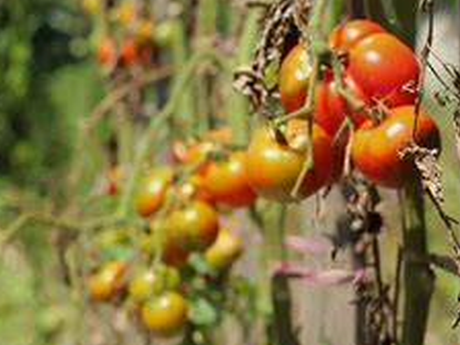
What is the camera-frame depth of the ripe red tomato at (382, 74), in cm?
145.3
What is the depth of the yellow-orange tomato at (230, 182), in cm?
176.0
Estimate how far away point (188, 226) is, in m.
1.783
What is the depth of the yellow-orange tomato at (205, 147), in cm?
185.4
